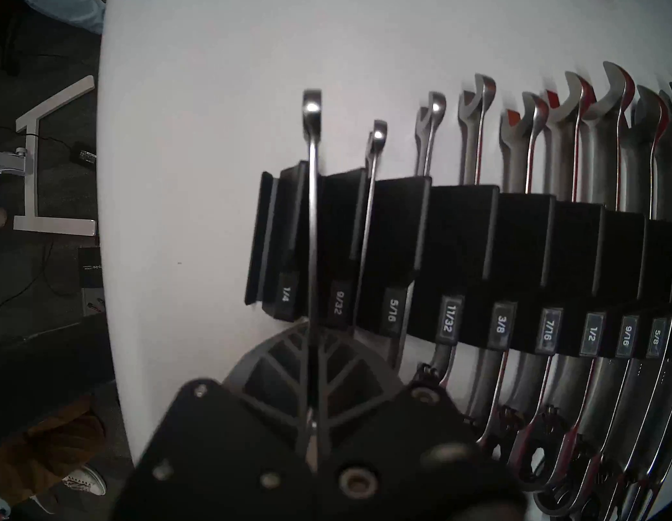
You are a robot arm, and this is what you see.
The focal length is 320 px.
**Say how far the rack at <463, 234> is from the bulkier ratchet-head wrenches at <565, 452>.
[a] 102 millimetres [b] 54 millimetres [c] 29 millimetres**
a

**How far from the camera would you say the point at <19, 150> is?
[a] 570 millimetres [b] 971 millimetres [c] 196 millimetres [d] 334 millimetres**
b

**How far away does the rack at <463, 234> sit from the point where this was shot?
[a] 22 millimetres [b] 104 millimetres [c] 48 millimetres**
b

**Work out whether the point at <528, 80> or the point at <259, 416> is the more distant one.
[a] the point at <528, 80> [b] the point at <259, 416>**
a

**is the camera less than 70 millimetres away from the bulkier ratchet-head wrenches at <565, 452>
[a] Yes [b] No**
b

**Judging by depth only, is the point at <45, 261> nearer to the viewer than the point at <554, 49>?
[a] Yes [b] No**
b

